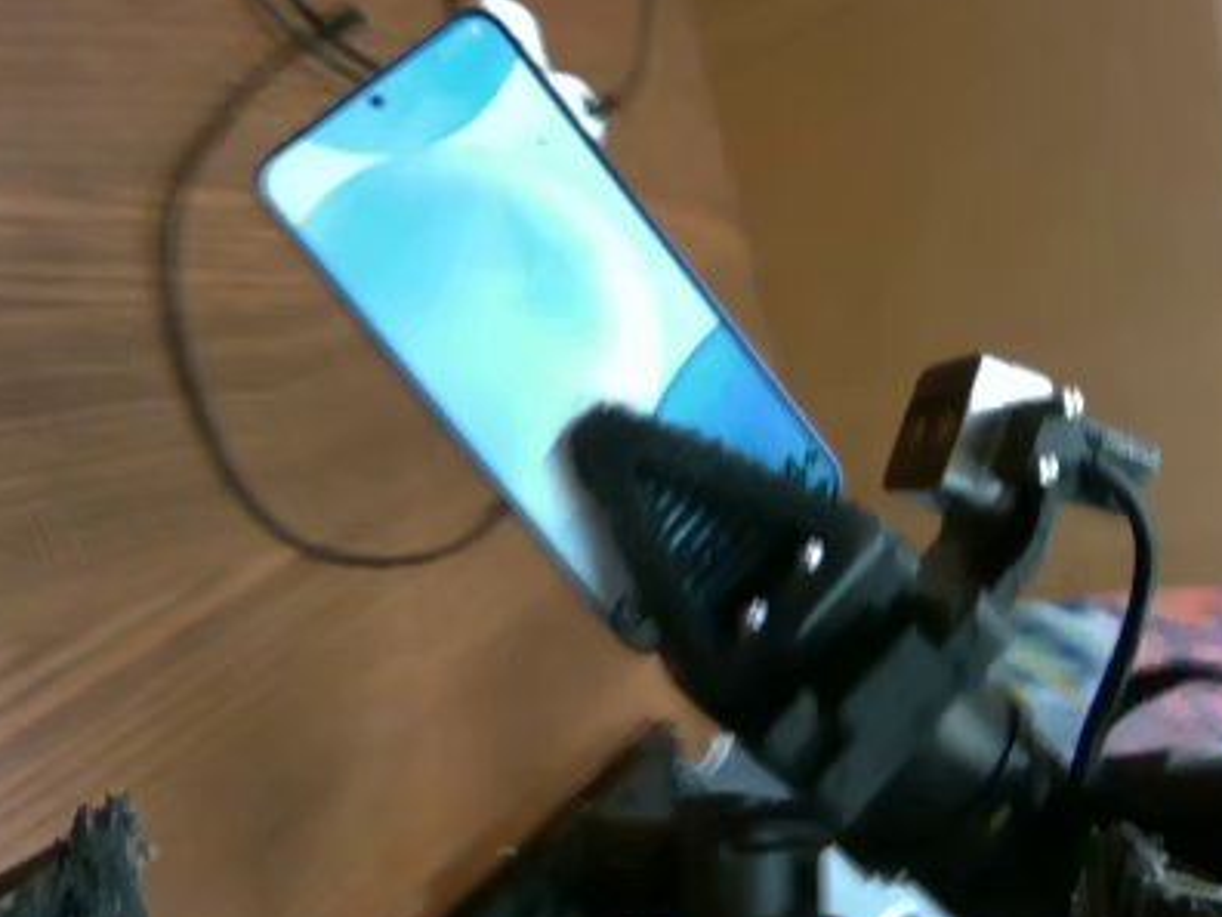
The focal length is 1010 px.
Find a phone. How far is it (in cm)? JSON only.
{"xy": [458, 208], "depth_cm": 24.9}
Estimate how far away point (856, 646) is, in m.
0.25
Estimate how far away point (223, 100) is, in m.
0.46
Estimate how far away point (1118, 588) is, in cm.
91.9
